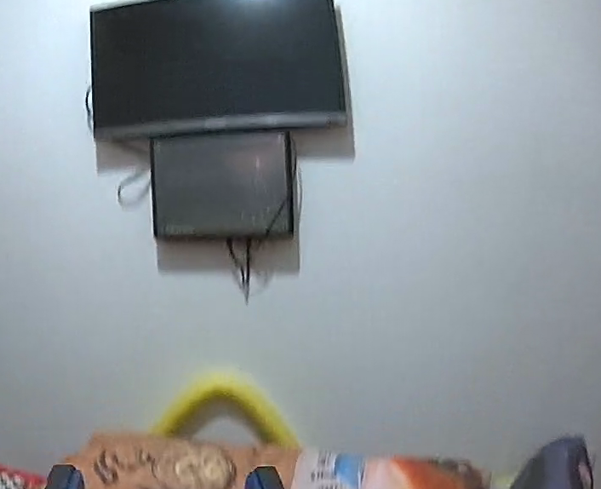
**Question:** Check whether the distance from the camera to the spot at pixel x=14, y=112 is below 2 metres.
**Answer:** yes

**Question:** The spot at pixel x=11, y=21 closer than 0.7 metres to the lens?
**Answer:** no

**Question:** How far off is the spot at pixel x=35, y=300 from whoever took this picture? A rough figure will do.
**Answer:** roughly 1.5 metres

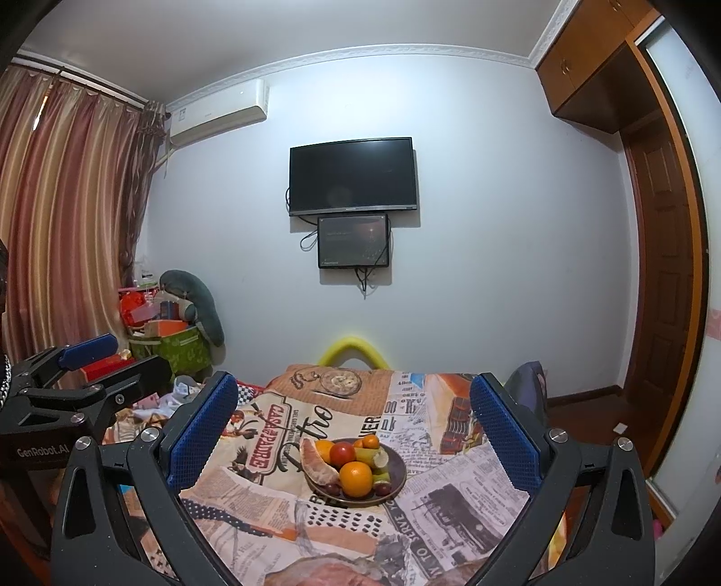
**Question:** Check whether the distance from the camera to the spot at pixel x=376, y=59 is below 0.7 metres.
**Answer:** no

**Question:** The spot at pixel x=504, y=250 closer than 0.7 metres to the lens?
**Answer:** no

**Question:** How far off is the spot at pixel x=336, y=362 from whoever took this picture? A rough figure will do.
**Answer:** roughly 1.6 metres

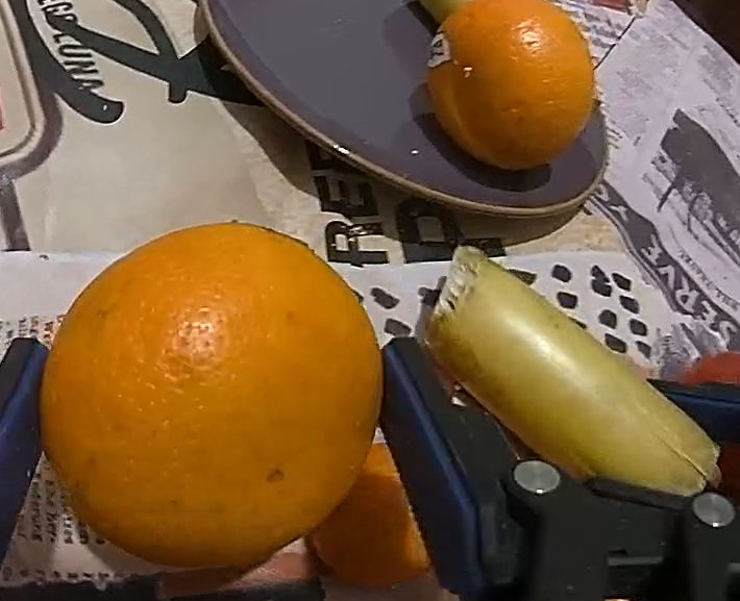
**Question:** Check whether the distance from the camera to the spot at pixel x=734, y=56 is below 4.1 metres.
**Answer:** yes

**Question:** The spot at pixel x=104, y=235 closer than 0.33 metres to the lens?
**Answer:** yes

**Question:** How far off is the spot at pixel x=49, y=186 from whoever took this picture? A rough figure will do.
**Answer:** roughly 0.2 metres

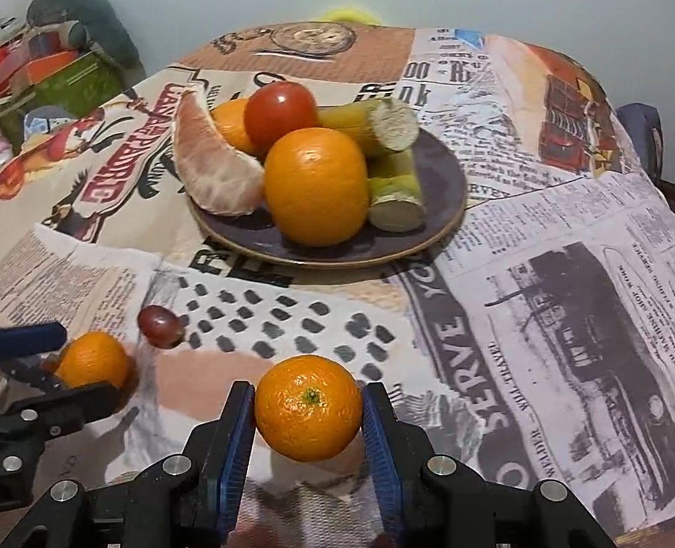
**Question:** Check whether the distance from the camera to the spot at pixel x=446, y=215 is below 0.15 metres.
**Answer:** no

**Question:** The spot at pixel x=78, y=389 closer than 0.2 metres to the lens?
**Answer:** yes

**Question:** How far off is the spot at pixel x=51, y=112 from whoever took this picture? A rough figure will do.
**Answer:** roughly 0.6 metres

